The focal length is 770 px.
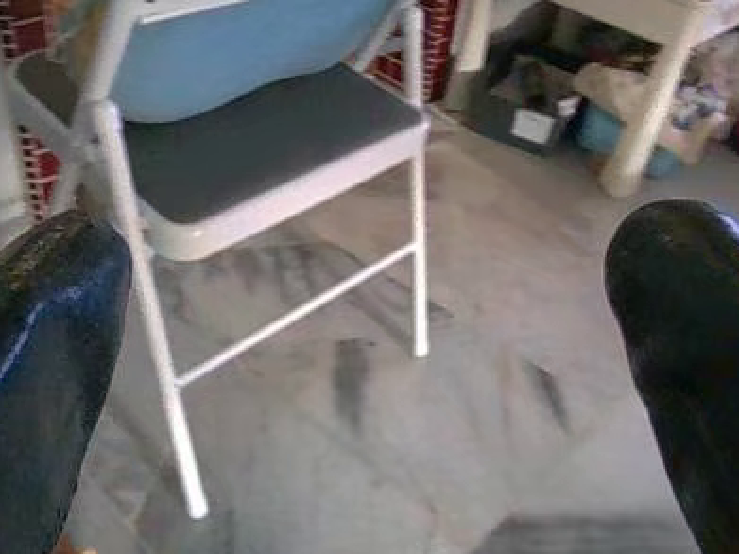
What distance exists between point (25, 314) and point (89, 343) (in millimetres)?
14

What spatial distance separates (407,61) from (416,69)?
0.048 ft

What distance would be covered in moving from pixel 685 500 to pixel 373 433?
944 mm

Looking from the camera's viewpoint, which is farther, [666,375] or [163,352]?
[163,352]

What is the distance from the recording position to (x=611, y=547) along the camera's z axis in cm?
94.9

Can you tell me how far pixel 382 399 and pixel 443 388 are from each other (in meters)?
0.090

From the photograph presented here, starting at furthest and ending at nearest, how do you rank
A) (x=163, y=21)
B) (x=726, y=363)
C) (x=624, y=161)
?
(x=624, y=161), (x=163, y=21), (x=726, y=363)

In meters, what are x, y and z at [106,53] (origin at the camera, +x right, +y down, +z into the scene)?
(-0.207, -0.175, 0.576)

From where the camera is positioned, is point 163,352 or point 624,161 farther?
point 624,161

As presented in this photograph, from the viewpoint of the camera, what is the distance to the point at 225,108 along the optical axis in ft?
2.722

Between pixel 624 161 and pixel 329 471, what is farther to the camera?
pixel 624 161

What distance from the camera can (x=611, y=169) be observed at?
59.10 inches

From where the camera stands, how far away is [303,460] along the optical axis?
3.192 ft

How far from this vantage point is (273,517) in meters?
0.913

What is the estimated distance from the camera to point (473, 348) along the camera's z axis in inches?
45.39

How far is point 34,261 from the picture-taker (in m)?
0.075

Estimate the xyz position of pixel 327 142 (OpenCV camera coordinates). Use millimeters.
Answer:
(-46, -146, 819)

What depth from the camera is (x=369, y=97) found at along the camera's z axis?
90.0 centimetres

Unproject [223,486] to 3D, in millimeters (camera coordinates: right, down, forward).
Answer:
(-177, 251, 932)

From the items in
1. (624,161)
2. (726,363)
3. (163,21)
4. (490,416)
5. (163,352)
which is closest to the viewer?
(726,363)

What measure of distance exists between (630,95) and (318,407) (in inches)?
34.55

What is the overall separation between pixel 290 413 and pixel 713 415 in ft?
3.165

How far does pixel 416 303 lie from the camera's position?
1.079 metres
